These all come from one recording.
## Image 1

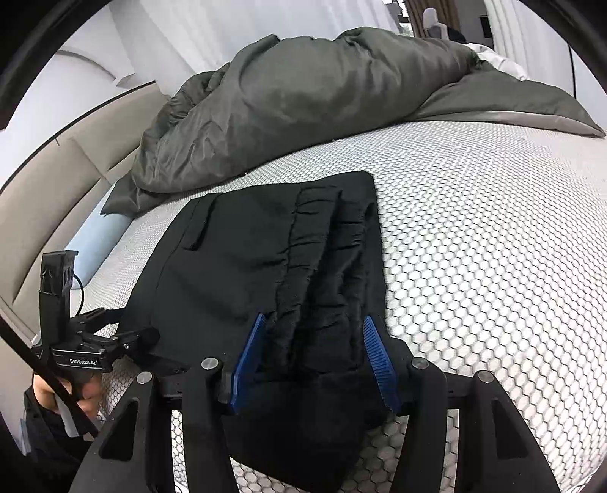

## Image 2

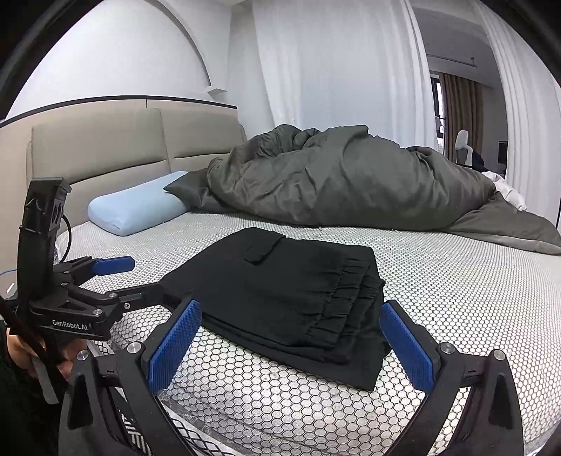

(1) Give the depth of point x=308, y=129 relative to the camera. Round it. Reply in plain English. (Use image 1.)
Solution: In camera coordinates, point x=308, y=129 has a depth of 0.46 meters.
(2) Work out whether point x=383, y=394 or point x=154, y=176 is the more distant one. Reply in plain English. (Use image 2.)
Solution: Comparing point x=383, y=394 with point x=154, y=176, the object at greater depth is point x=154, y=176.
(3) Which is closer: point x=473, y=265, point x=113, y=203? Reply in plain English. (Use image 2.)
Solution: Of the two, point x=473, y=265 and point x=113, y=203, the one nearest the camera is point x=473, y=265.
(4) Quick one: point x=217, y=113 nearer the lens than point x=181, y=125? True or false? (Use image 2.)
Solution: False.
